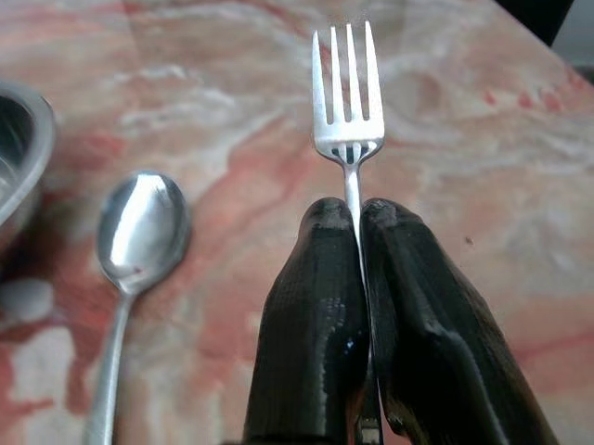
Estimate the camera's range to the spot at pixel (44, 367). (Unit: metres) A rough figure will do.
0.13
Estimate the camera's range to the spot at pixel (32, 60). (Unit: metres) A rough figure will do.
0.32
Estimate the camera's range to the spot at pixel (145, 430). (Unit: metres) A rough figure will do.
0.12
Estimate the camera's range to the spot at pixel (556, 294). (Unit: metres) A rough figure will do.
0.15
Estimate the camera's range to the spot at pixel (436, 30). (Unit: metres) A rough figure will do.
0.35
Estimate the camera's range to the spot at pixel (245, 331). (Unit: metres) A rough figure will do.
0.14
